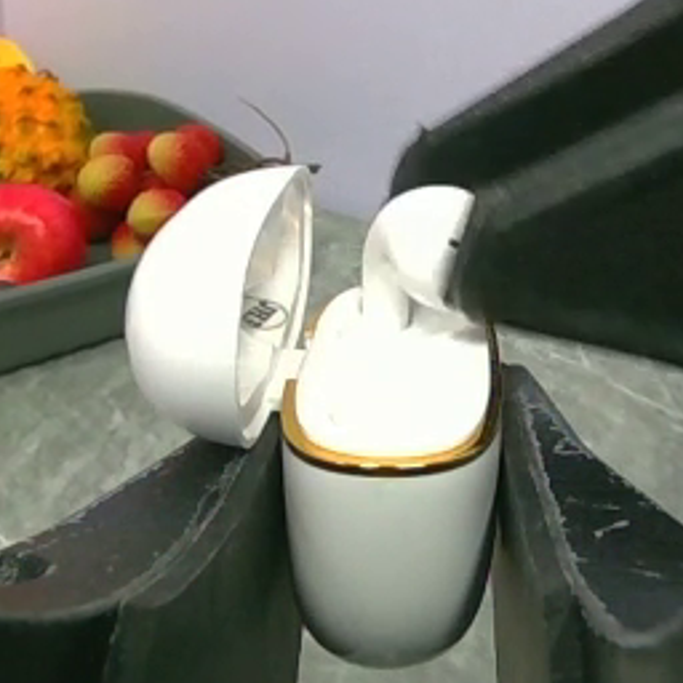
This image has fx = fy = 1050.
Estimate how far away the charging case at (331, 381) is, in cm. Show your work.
Actual span: about 5.3 cm
Edges: (201, 195), (479, 593)
Span in the image = sqrt((479 - 201)^2 + (593 - 195)^2) = 485 px
Distance = focal length * actual span / span in the image = 1050 * 5.3 / 485 = 11.5 cm
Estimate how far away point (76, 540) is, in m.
0.085
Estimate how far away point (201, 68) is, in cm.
86.6
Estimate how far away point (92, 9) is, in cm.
88.1
